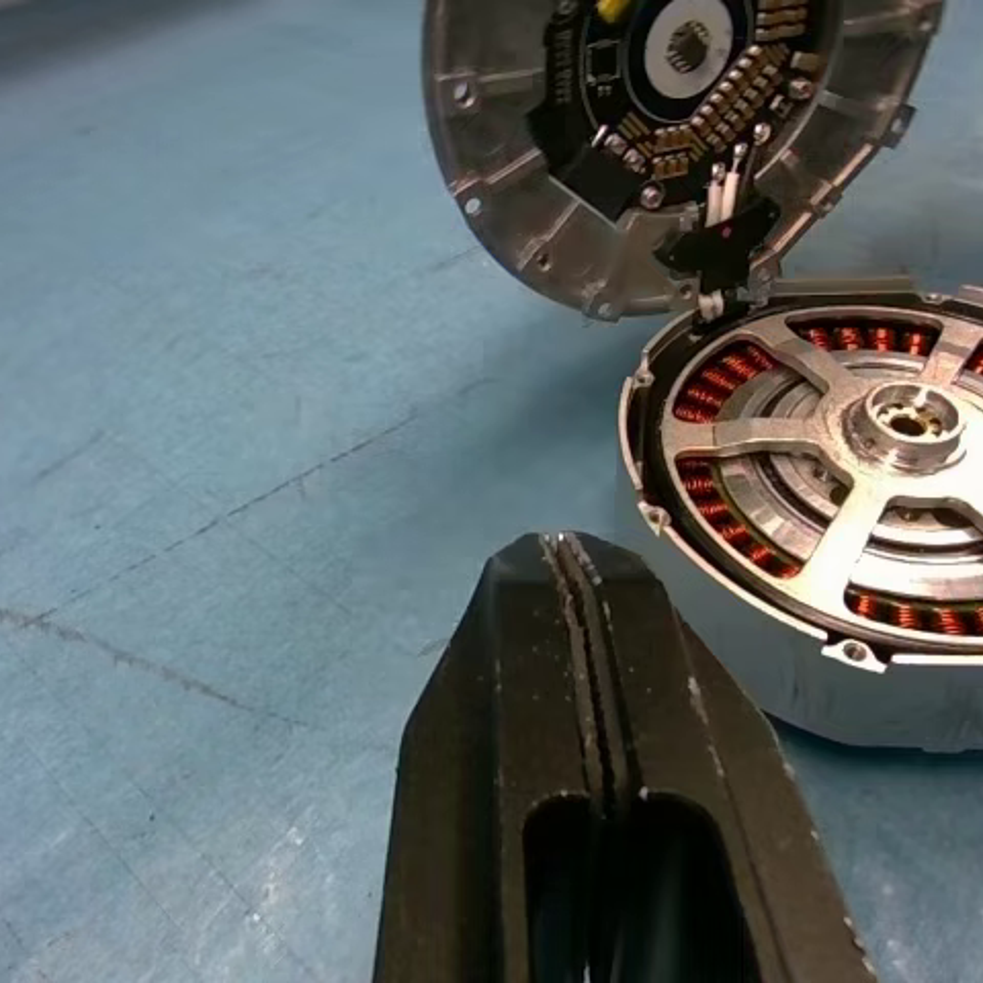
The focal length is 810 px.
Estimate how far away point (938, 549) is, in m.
0.128
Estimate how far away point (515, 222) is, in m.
0.153
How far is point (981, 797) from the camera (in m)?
0.124
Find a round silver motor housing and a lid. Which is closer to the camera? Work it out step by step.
Round silver motor housing: at (855, 687), depth ≈ 11.8 cm
Lid: at (639, 152), depth ≈ 15.3 cm
Compare the depths: 11.8 < 15.3
Closer to the camera: round silver motor housing
